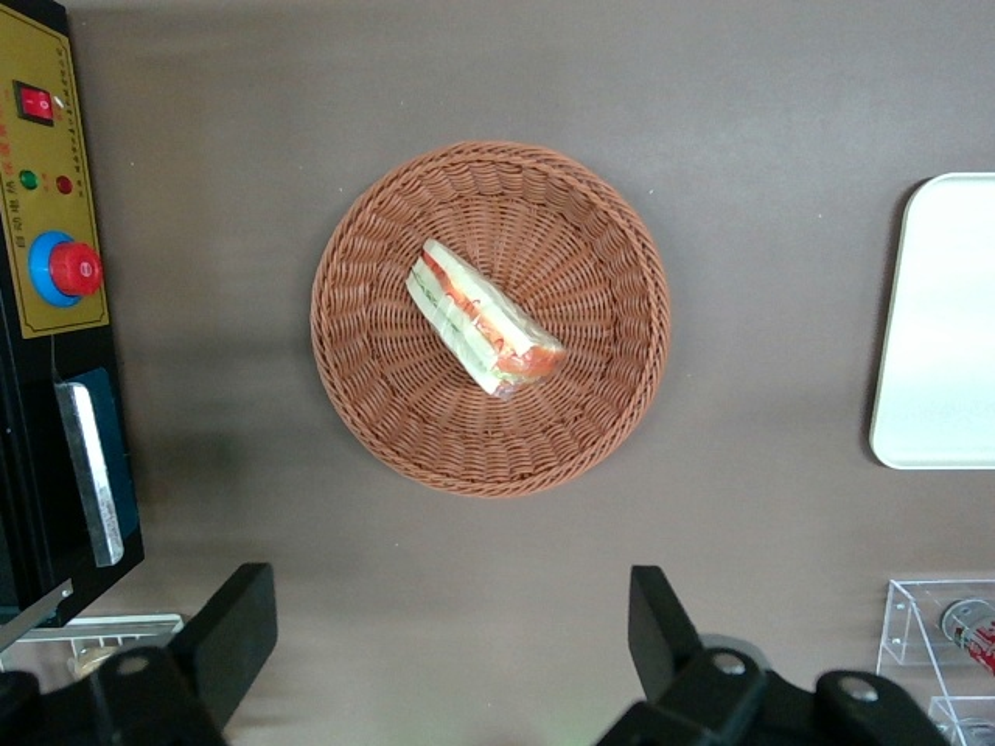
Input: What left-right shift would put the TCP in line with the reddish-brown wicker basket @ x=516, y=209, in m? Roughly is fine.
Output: 0.03 meters right
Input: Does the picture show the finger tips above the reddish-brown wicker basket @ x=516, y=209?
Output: no
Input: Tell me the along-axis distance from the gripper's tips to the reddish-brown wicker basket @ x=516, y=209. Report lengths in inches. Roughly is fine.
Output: 15 inches
